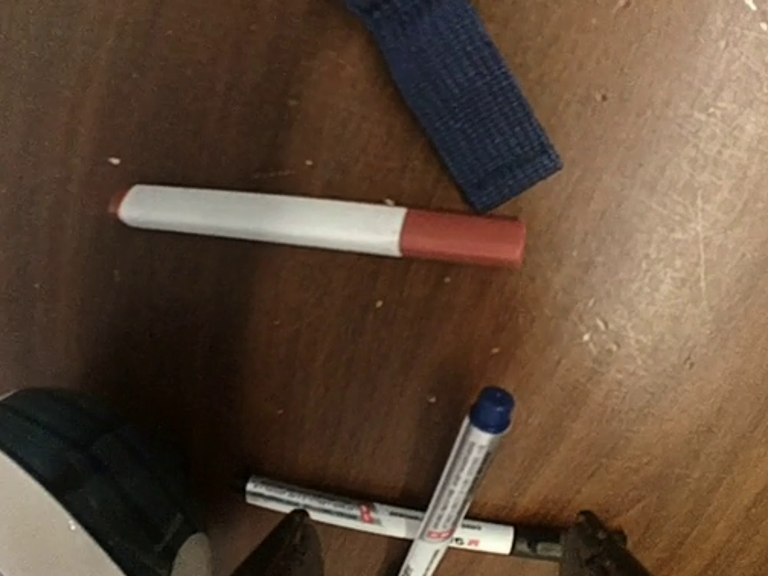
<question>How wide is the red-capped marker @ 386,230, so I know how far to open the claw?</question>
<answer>1.3 centimeters</answer>
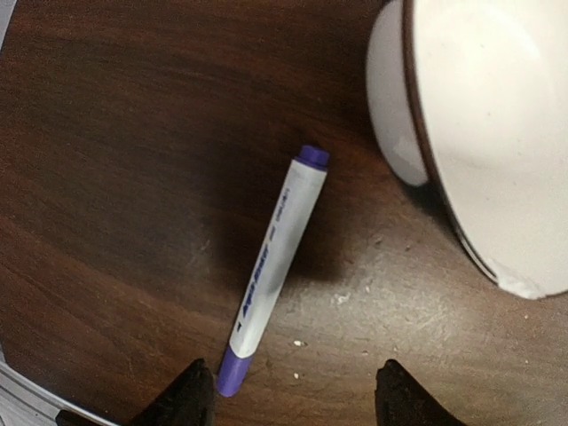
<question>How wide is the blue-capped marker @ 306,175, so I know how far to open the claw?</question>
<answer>1.3 centimeters</answer>
